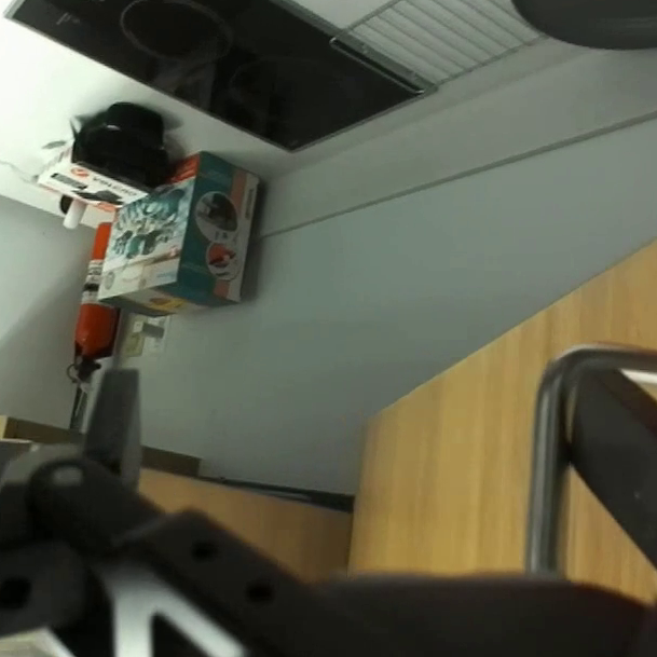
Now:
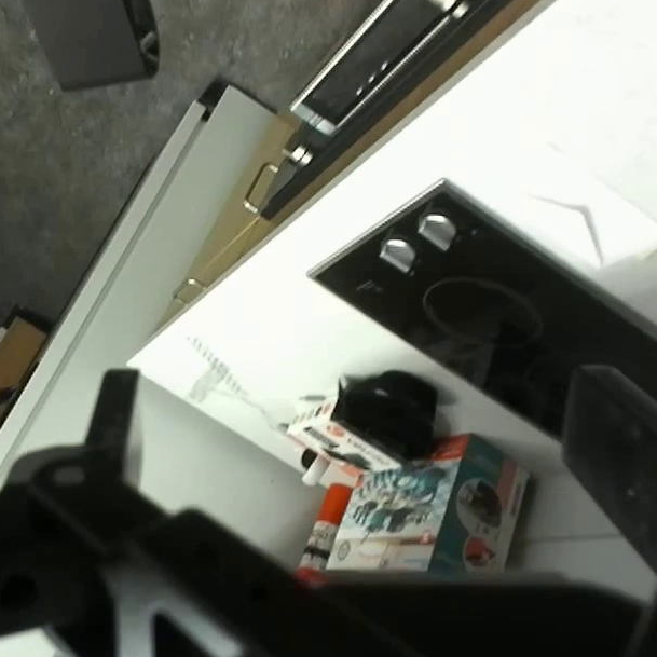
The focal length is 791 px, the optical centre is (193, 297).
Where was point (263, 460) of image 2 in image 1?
[28, 214]
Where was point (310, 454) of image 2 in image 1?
[66, 200]
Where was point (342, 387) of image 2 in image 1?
[76, 129]
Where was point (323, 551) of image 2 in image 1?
[95, 285]
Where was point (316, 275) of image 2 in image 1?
[13, 15]
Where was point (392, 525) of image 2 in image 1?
[145, 249]
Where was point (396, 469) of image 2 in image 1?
[144, 198]
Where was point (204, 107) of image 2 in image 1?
out of view
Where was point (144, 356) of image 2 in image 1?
out of view
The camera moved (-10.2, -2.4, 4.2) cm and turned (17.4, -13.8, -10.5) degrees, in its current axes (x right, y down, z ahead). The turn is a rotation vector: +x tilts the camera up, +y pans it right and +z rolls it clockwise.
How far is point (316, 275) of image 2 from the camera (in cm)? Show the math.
Same point in image 1: (13, 15)
Lens distortion: small
With the camera's turn undone = (13, 15) rotated by (-17.4, 13.8, 10.5) degrees = (241, 260)
Shift in x = 241 − 316 = -75 px
Pixels from centre = 241 − 193 = 48 px
Depth = (focal length × move right − pixels from centre × move ahead) ÷ shift = (791 × (-10.2) − 48 × 4.2) ÷ (-75) = (-8068.2 − 201.6) ÷ (-75) = -8269.8 ÷ (-75) = 110.3 cm
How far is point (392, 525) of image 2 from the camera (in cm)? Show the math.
Same point in image 1: (145, 249)
Lens distortion: small
With the camera's turn undone = (145, 249) rotated by (-17.4, 13.8, 10.5) degrees = (326, 504)
Shift in x = 326 − 392 = -66 px
Pixels from centre = 326 − 193 = 133 px
Depth = (focal length × move right − pixels from centre × move ahead) ÷ shift = (791 × (-10.2) − 133 × 4.2) ÷ (-66) = (-8068.2 − 558.6) ÷ (-66) = -8626.8 ÷ (-66) = 130.7 cm
